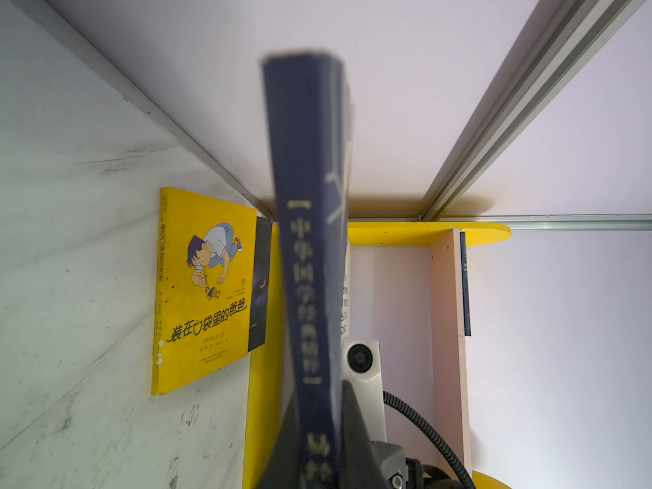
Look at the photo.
Checking: how far is the point at (81, 236) from my camera right now in mm?
Answer:
~219mm
Checking: how far is the point at (43, 250) from my camera right now in mm?
Answer:
~192mm
Checking: how far is the point at (95, 180) from my camera right now in mm?
Answer:
~228mm
Checking: how far is the point at (214, 65) from my camera right now in mm?
Answer:
~269mm
Checking: how far is the point at (619, 377) from my camera right now in mm?
Answer:
~646mm
Checking: how far is the point at (541, 52) from my camera right now in mm?
Answer:
~225mm
